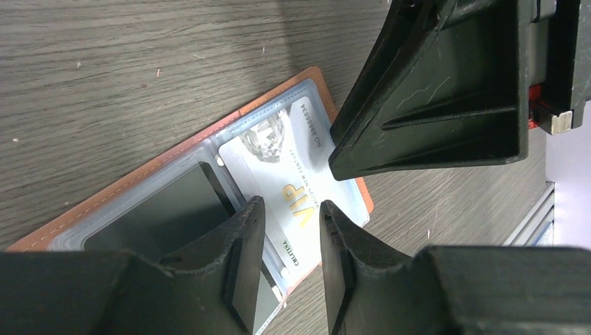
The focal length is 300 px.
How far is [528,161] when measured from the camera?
427 millimetres

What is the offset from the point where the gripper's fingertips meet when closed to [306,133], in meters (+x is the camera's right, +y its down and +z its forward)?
(0.009, -0.037, 0.016)

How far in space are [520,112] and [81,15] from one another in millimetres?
161

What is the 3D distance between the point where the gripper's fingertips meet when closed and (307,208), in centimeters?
2.2

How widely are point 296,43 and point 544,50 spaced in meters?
0.109

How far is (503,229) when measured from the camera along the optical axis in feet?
1.272

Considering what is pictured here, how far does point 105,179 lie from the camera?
0.116 meters

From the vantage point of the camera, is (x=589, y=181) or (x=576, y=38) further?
(x=589, y=181)

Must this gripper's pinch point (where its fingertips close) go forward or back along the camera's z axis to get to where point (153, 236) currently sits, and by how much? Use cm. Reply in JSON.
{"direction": "back", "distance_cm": 3.4}

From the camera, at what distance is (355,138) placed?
135mm

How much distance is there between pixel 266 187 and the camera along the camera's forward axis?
152mm

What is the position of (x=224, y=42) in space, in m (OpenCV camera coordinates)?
(-0.033, -0.059, 0.139)

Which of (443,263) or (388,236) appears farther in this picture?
(388,236)

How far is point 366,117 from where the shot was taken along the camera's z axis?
0.421 feet

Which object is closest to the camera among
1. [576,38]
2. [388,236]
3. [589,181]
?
[576,38]

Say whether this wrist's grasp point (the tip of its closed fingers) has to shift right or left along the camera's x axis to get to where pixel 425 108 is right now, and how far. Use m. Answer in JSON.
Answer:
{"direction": "right", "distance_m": 0.057}

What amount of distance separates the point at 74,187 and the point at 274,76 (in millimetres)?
101

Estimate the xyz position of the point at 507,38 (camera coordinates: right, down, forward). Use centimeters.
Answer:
(7.1, -4.3, 9.9)

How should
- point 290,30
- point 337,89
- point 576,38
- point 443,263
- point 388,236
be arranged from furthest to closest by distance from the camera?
point 388,236, point 337,89, point 290,30, point 576,38, point 443,263

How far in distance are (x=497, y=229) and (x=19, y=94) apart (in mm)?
452

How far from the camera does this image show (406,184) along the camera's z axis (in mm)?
241

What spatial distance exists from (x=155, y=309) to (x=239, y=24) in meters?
0.135

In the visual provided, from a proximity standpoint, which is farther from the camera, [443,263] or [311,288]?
[311,288]

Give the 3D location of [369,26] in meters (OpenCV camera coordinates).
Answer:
(0.049, -0.095, 0.198)

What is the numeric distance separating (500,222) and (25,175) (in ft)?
1.476

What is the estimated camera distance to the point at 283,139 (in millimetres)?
155

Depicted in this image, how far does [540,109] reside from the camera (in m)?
0.116
